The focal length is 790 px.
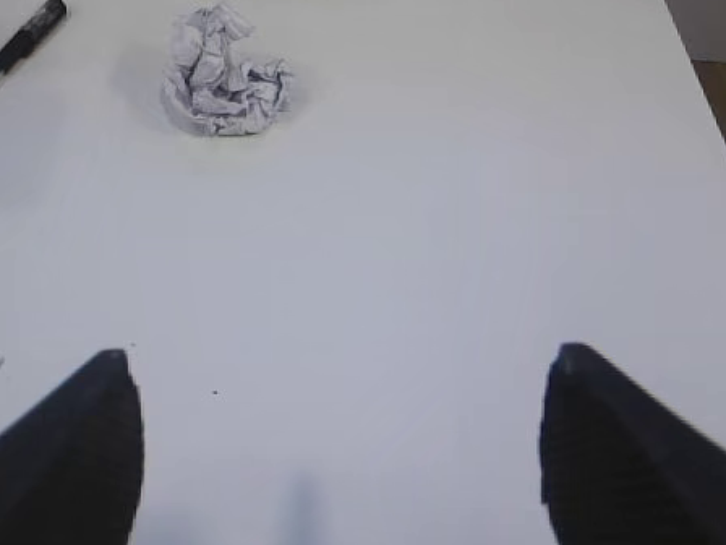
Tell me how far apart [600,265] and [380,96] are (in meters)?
0.161

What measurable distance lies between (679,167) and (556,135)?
7.3 centimetres

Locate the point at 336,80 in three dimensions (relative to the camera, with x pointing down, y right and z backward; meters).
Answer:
(-0.117, -0.016, -0.475)

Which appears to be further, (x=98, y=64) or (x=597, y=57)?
(x=597, y=57)

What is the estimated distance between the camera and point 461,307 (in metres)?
0.393

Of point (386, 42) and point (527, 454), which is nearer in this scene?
point (527, 454)

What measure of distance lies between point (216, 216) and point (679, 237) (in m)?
0.248

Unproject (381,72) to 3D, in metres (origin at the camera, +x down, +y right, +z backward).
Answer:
(-0.124, 0.012, -0.483)

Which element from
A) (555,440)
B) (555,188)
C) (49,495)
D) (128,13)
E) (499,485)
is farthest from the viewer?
(128,13)

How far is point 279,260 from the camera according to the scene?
39.6 cm

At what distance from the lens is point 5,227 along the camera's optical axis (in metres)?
0.387

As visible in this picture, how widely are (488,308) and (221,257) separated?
13.4cm

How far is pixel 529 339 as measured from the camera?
1.272 feet

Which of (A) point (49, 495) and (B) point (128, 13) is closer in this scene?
(A) point (49, 495)

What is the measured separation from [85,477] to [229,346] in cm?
27.1

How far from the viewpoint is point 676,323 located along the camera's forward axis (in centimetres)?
40.4

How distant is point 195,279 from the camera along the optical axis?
383 mm

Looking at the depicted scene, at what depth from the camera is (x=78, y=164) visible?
0.414m

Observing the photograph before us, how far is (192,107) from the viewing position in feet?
1.369

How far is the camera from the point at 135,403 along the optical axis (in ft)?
0.377

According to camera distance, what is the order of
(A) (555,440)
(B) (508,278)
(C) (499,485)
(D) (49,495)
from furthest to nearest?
(B) (508,278) → (C) (499,485) → (A) (555,440) → (D) (49,495)

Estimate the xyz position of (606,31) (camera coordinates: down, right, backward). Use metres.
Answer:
(-0.163, 0.165, -0.532)

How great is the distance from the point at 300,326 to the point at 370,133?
13.4cm
